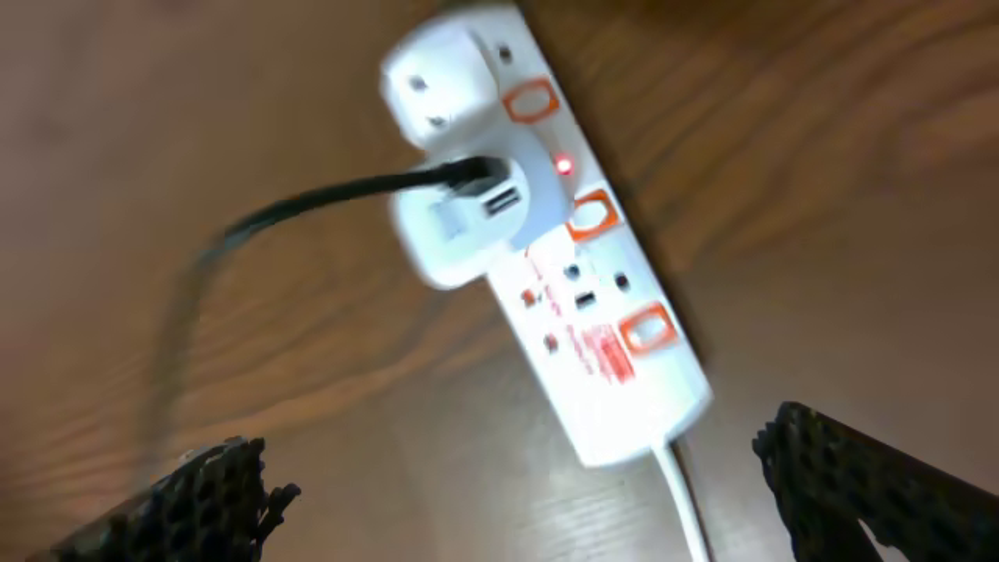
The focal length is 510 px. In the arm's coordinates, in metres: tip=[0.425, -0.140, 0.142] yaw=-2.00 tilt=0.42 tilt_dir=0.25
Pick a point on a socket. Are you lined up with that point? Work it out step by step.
Socket: pixel (601, 319)
Spot straight below the gripper: (579, 329)
Gap right in the image ≈ 0.010 m
Gap up in the image ≈ 0.005 m
Image right, in the arm's axes = (cos(yaw), sin(yaw)) = (cos(-2.00), sin(-2.00)) = (-0.416, -0.909)
Image up, in the arm's axes = (-sin(yaw), cos(yaw)) = (0.909, -0.416)
Move = gap right × image right + gap up × image up = 0.010 × (-0.416, -0.909) + 0.005 × (0.909, -0.416) = (0.000, -0.011) m
Goal = tip + move = (0.425, -0.140) + (0.000, -0.011) = (0.425, -0.151) m
Length of the move = √(0.000² + (-0.011)²) = 0.011 m
Lined up (within 0.02 m)? 0.011 < 0.02, so yes
